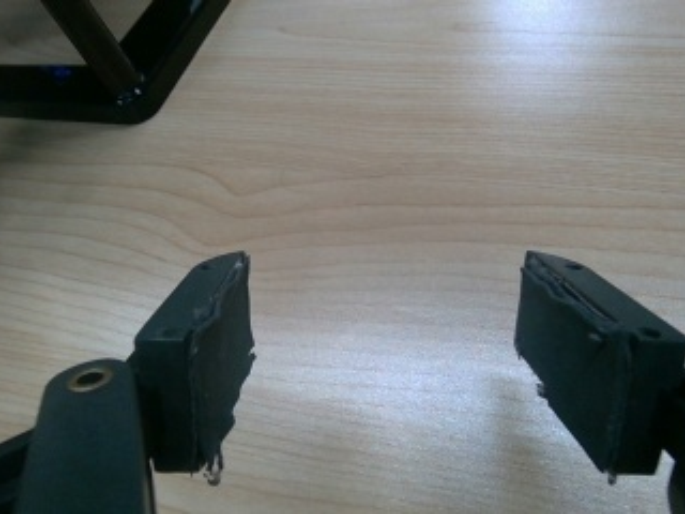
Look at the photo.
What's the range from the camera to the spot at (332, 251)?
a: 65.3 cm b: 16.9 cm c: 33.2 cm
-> b
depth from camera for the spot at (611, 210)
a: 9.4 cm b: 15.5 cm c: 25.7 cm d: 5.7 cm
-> b
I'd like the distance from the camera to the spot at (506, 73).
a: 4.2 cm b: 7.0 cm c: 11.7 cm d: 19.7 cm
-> d
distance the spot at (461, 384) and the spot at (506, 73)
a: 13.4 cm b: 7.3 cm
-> a
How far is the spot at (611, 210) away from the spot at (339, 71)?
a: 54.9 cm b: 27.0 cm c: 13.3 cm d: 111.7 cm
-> c
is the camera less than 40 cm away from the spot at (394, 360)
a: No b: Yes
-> b
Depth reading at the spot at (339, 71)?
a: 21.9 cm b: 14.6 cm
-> a
